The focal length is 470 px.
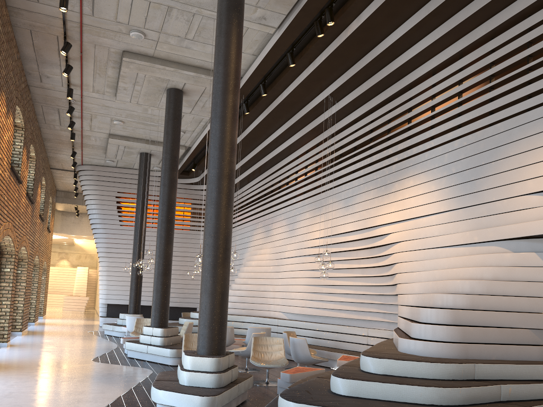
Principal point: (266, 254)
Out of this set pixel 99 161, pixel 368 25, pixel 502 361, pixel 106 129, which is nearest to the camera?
pixel 502 361

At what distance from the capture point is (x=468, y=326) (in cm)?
542

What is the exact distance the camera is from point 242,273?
14.1 metres

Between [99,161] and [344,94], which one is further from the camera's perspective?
[99,161]

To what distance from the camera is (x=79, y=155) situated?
54.5ft

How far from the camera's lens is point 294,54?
350 inches

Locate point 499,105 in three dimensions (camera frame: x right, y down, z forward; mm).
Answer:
(3110, -1975, 6221)

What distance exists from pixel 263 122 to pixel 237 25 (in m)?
5.34

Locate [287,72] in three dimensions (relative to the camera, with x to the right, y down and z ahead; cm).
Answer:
(42, -363, 935)

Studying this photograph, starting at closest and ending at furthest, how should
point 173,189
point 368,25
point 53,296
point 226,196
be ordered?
point 226,196, point 368,25, point 173,189, point 53,296

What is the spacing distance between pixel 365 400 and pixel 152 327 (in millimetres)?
6475

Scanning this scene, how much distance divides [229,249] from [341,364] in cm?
379

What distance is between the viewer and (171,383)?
5759 millimetres

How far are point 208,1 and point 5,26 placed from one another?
3570 mm

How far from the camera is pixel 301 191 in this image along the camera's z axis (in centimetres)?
1187

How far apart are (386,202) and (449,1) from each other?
327 centimetres

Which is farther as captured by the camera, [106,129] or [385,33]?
[106,129]

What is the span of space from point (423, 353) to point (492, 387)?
2.55 feet

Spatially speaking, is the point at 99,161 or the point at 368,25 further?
the point at 99,161

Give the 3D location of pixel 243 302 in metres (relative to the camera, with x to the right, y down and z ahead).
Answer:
(-0.65, 1.40, 13.51)

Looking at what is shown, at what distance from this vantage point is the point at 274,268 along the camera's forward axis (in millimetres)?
13086

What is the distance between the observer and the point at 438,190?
23.6 ft

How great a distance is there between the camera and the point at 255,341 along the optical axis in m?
8.22
